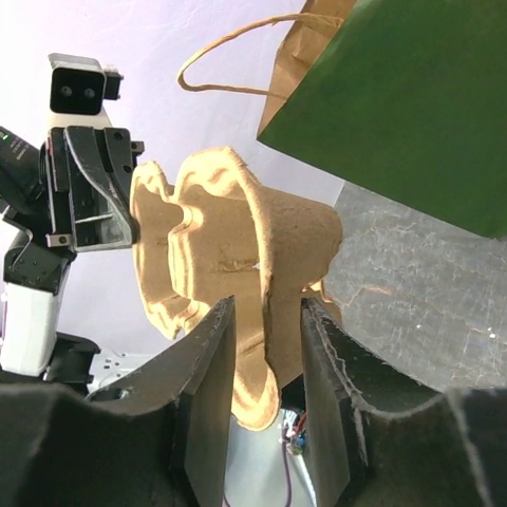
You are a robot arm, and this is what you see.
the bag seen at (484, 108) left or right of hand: Right
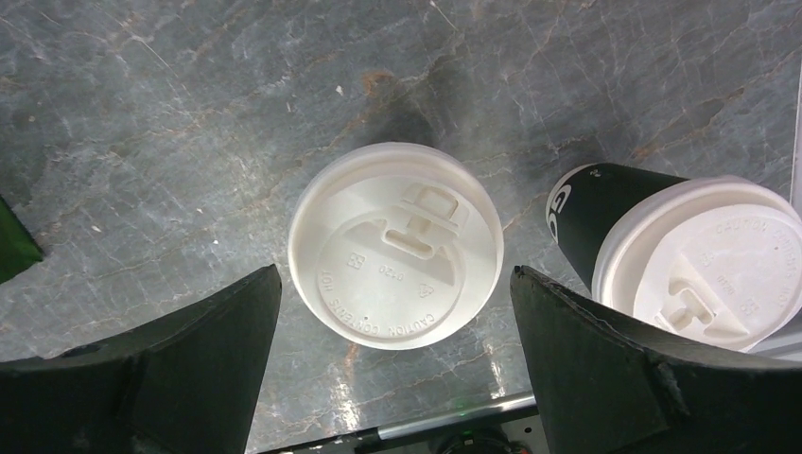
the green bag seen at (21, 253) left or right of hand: Left
